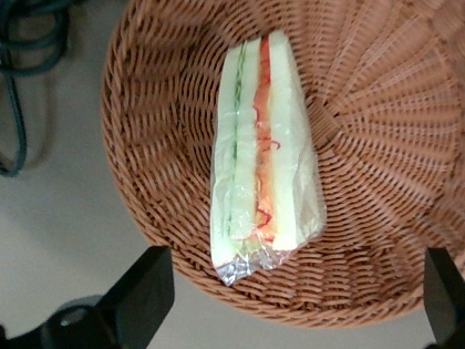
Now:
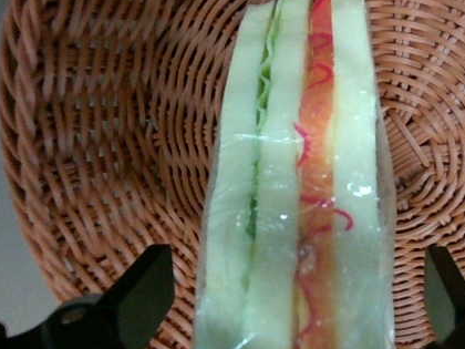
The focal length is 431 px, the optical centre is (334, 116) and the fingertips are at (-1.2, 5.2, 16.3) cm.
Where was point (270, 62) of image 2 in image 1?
[240, 77]
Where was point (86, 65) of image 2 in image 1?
[144, 90]
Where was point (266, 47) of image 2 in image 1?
[238, 70]
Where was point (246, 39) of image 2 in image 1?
[228, 67]
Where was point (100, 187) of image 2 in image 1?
[155, 160]
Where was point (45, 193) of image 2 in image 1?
[128, 163]
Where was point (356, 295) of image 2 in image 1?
[283, 174]
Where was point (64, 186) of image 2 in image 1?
[137, 159]
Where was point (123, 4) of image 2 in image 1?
[161, 55]
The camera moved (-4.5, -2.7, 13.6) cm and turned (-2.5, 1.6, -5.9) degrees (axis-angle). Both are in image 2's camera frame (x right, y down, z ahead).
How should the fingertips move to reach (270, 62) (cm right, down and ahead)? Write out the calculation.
In image 1: (240, 77)
Lens distortion: small
Corrected for the turn = (240, 77) rotated by (2.5, -1.6, 5.9) degrees = (232, 47)
Shift in x = 232 - 270 = -38 px
Pixels from centre = 232 - 334 = -102 px
Depth = (focal length * move right - pixels from centre * move ahead) / shift = (431 * (-4.5) - (-102) * 13.6) / (-38) = (-1939.5 - (-1387.2)) / (-38) = -552.3 / (-38) = 14.5 cm
Right of the camera = (x - centre x) * depth / focal length = (270 - 334) * 14.5 / 431 = -2.2 cm
Down from the camera = (y - centre y) * depth / focal length = (62 - 116) * 14.5 / 431 = -1.8 cm
From the fingertips = (right, down, depth) - fingertips = (-2.2, -1.8, 14.5) - (-1.2, 5.2, 16.3) = (-1.0, -7.0, -1.8) cm
Would the fingertips close on that exact spot? no
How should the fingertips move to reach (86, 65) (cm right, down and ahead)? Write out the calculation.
In image 1: (144, 90)
Lens distortion: small
Corrected for the turn = (144, 90) rotated by (2.5, -1.6, 5.9) degrees = (133, 50)
Shift in x = 133 - 86 = 47 px
Pixels from centre = 133 - 334 = -201 px
Depth = (focal length * move right - pixels from centre * move ahead) / shift = (431 * (-4.5) - (-201) * 13.6) / 47 = (-1939.5 - (-2733.6)) / 47 = 794.1 / 47 = 16.9 cm
Right of the camera = (x - centre x) * depth / focal length = (86 - 334) * 16.9 / 431 = -9.7 cm
Down from the camera = (y - centre y) * depth / focal length = (65 - 116) * 16.9 / 431 = -2.0 cm
From the fingertips = (right, down, depth) - fingertips = (-9.7, -2.0, 16.9) - (-1.2, 5.2, 16.3) = (-8.5, -7.2, 0.6) cm
Would the fingertips close on that exact spot? no
